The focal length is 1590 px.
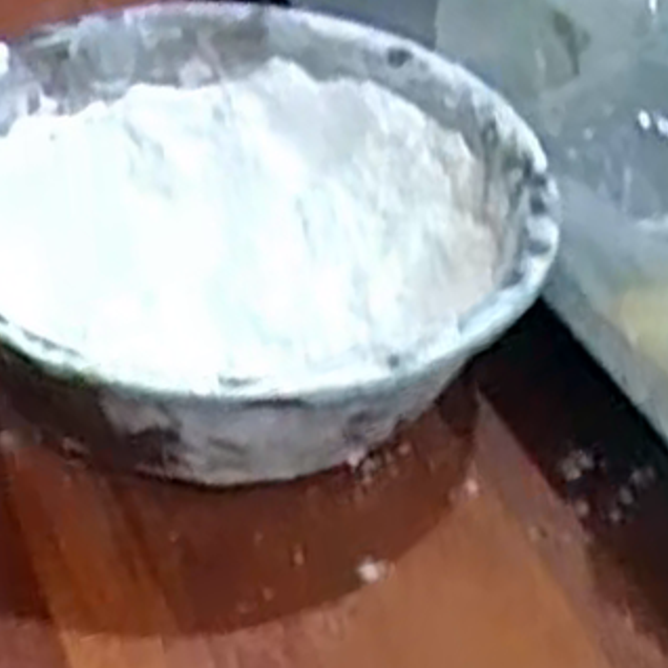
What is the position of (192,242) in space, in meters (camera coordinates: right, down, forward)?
(-0.051, -0.033, 0.566)

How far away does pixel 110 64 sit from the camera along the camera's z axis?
62.3cm

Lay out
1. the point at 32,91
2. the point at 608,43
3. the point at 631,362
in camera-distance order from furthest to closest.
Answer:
1. the point at 608,43
2. the point at 32,91
3. the point at 631,362

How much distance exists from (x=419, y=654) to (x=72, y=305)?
15.6 cm

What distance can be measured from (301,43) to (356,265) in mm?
105

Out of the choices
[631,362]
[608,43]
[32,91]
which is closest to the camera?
[631,362]

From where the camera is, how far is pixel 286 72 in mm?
634

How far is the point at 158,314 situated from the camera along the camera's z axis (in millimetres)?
514

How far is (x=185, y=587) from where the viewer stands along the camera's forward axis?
534 millimetres

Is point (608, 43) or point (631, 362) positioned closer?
point (631, 362)

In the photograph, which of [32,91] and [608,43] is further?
[608,43]

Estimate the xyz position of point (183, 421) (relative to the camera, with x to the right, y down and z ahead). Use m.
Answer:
(-0.046, 0.027, 0.488)

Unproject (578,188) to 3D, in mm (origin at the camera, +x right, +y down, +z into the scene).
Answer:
(100, -60, 665)

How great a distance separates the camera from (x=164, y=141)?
619mm

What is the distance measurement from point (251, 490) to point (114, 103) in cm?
17.9

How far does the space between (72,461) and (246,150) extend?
15.1 cm

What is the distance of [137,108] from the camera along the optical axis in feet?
2.05

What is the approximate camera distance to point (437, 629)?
0.51 metres

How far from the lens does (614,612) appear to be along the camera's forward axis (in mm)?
523

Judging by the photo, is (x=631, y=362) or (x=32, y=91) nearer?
(x=631, y=362)

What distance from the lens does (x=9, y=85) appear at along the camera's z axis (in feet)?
1.95

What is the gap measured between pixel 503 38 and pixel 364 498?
313 mm

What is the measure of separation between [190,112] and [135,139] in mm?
27
